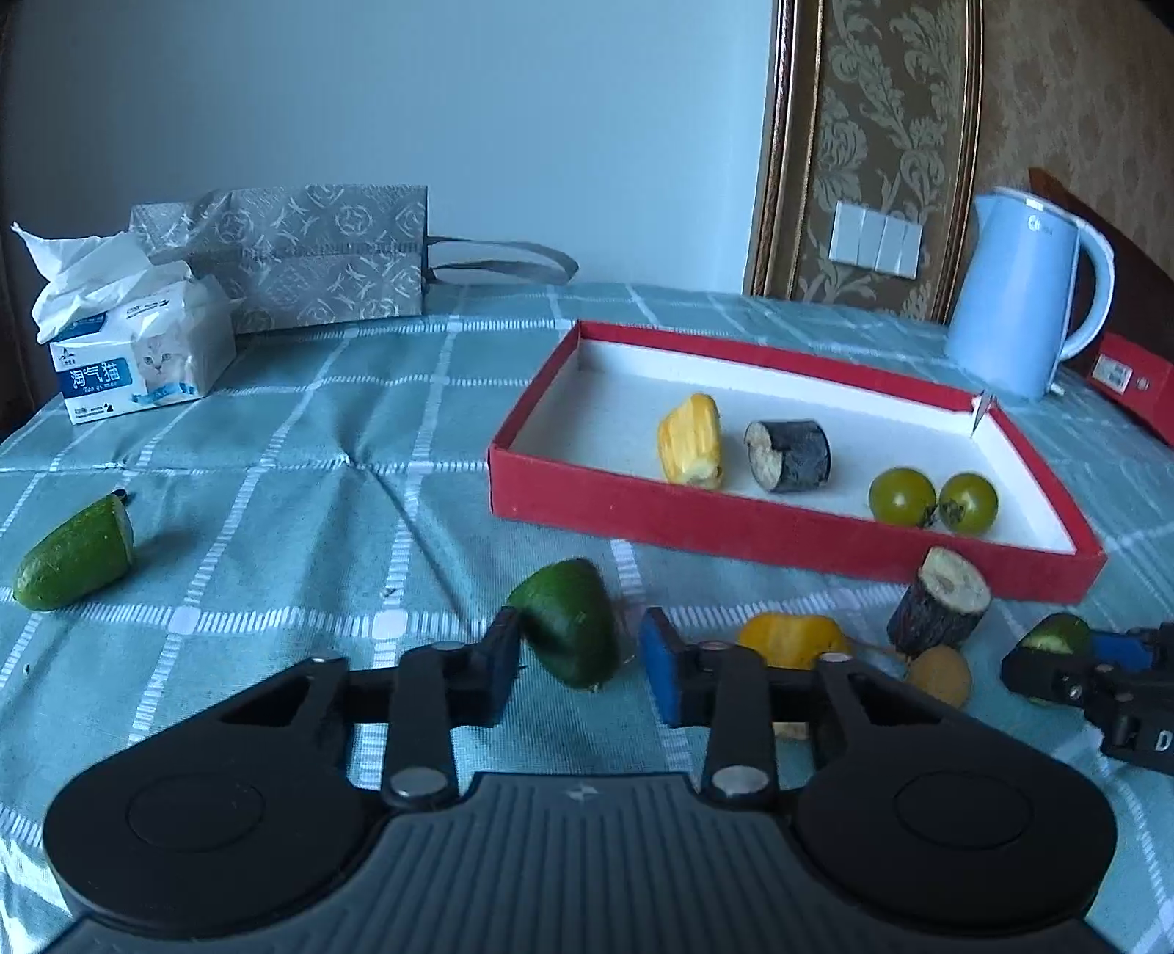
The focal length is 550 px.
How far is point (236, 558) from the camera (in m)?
0.199
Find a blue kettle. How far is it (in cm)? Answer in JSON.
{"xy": [1028, 294], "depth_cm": 43.4}
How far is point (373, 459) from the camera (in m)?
0.268
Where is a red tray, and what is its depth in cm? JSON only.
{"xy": [771, 529], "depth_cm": 20.8}
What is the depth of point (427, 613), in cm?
18.7
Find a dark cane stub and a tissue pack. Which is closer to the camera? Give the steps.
Dark cane stub: at (789, 456), depth ≈ 24.3 cm
Tissue pack: at (140, 360), depth ≈ 27.7 cm
Depths: 24.3 < 27.7
Closer to the camera: dark cane stub
